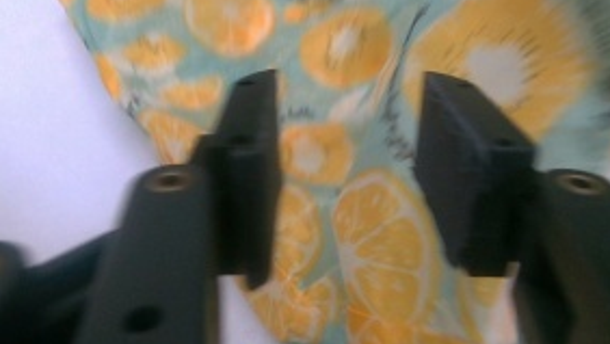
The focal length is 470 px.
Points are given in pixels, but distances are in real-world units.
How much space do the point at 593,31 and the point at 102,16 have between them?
0.24 metres

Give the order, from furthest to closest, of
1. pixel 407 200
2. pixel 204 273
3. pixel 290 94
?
pixel 290 94 > pixel 407 200 > pixel 204 273

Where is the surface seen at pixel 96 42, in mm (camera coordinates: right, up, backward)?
(-103, 65, -232)

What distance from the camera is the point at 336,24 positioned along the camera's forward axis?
9.50 inches

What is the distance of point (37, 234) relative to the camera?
0.22 metres

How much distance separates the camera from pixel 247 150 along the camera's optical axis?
0.276 ft

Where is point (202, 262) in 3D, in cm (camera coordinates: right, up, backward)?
(-1.4, -1.2, -6.4)

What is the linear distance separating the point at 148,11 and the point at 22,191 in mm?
107

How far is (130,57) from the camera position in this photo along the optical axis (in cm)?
23.0

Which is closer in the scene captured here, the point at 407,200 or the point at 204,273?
the point at 204,273

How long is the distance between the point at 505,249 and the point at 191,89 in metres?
0.18

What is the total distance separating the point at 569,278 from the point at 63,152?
233 mm

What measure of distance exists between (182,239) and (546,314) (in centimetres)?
5.7

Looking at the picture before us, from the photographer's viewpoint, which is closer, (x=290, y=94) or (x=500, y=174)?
(x=500, y=174)

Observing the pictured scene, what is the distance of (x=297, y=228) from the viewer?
0.19 meters

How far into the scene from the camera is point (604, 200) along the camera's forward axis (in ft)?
0.24

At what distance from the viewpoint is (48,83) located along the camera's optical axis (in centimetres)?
25.5

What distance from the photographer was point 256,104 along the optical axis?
3.94 inches

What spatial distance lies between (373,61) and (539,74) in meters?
0.08

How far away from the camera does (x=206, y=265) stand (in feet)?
0.21

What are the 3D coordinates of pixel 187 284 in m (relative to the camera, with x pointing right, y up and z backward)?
(-0.015, -0.014, -0.061)

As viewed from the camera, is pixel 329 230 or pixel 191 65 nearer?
pixel 329 230

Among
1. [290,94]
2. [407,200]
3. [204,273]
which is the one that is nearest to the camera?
[204,273]
